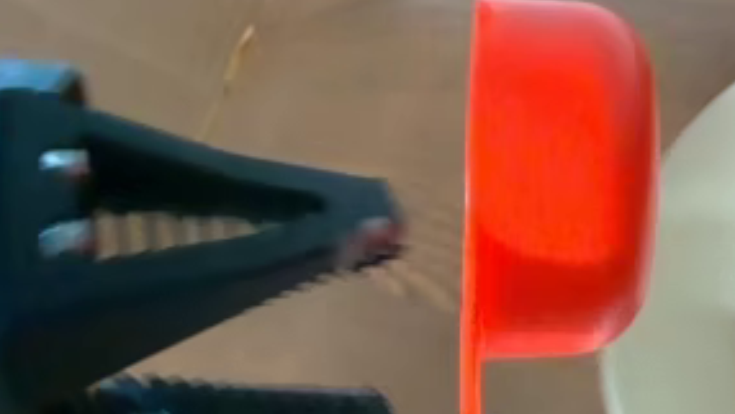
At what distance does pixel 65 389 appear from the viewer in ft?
0.43

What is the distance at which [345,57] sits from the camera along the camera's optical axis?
28.90 inches

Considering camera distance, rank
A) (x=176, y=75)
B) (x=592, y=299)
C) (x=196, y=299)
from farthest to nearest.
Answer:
(x=176, y=75), (x=196, y=299), (x=592, y=299)

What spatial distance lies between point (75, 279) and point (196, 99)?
821 millimetres

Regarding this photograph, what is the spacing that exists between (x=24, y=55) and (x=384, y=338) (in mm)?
512

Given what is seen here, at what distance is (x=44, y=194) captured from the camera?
146 millimetres

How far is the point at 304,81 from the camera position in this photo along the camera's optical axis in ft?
2.56

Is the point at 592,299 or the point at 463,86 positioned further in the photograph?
the point at 463,86

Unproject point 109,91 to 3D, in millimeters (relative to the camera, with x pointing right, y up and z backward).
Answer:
(-260, 117, -888)

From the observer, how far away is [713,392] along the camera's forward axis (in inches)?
10.49

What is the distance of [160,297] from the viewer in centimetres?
13.3

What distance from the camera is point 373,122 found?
0.65m

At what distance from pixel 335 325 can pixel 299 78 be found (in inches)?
11.41

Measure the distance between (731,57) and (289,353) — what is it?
374 millimetres

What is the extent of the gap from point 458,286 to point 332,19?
37.3 cm

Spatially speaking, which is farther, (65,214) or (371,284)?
(371,284)

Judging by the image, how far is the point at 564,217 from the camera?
0.309ft

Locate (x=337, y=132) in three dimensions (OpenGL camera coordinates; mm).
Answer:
(-22, 60, -692)

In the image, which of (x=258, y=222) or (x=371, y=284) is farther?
(x=371, y=284)

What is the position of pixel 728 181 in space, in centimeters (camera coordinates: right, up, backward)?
(12.2, 0.9, -26.9)

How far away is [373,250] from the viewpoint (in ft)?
0.52

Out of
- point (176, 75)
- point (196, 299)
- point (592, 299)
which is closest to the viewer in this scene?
point (592, 299)
